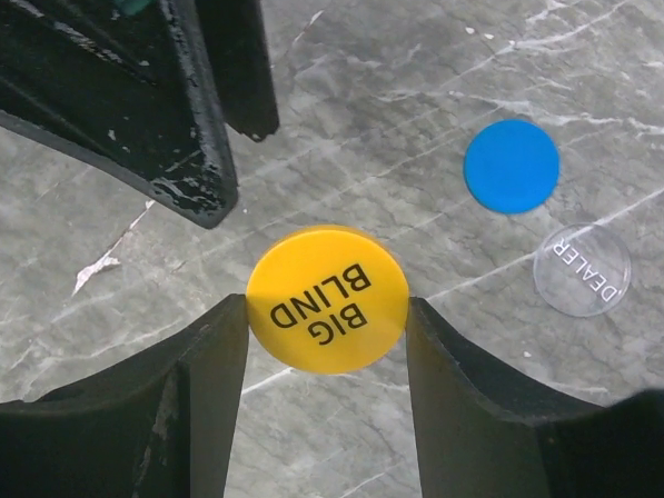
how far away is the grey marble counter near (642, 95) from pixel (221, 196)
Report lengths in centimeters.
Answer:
Roughly 24.9 cm in a straight line.
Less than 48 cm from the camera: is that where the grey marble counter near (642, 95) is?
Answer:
yep
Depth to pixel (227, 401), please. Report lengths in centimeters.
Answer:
It's 12.3 cm away.
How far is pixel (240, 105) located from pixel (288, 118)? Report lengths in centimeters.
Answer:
About 10.6 cm, straight-line.
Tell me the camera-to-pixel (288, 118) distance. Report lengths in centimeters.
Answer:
Its depth is about 26.9 cm.
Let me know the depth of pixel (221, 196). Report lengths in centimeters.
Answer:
Around 11.3 cm.
